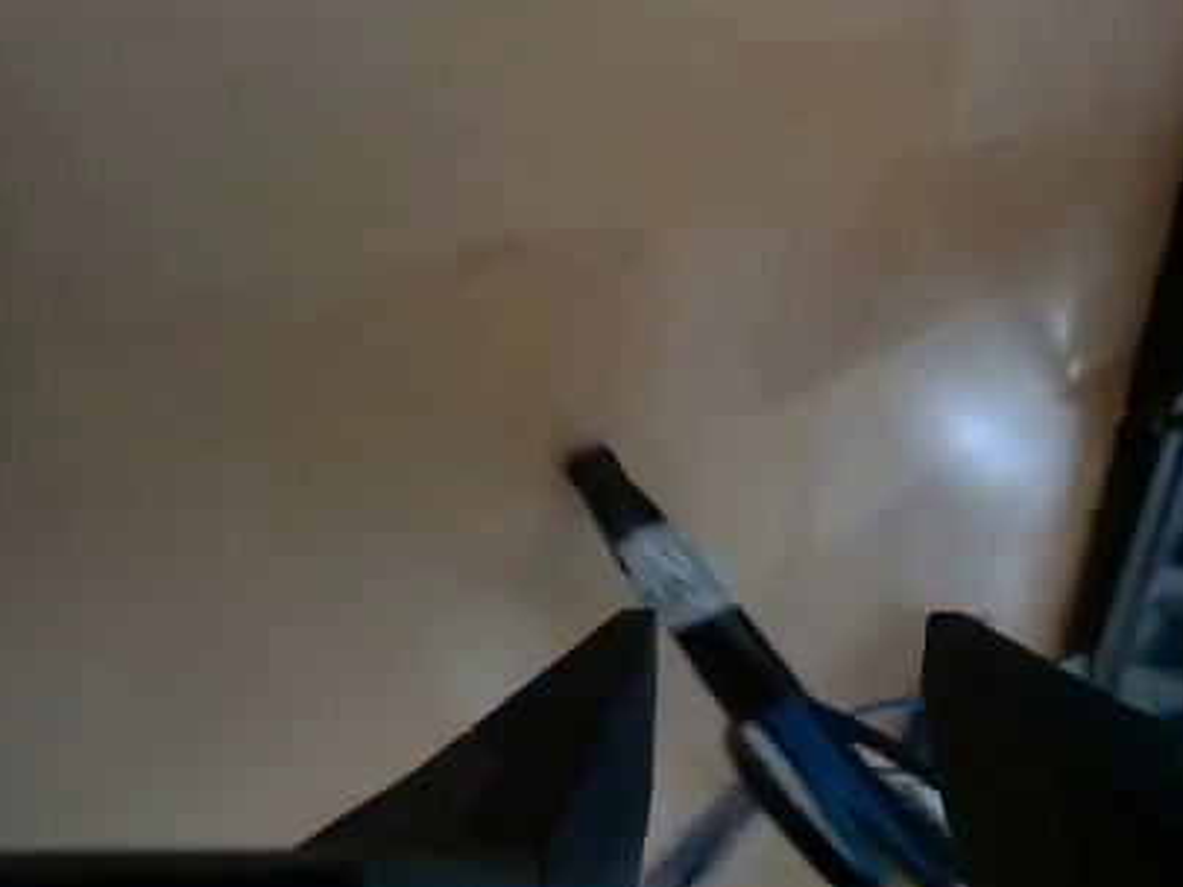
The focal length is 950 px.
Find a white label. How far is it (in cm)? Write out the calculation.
Location: (680, 592)
Edge pixels: (636, 533), (701, 620)
Span in the image = √((701 - 636)² + (620 - 533)²) = 109 px
Physical span ≈ 1.7 cm
Depth = focal length × physical span / span in the image = 950 × 1.7 / 109 = 14.8 cm
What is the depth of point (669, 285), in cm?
15.0
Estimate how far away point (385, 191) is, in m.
0.11
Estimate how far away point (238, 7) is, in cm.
8.8
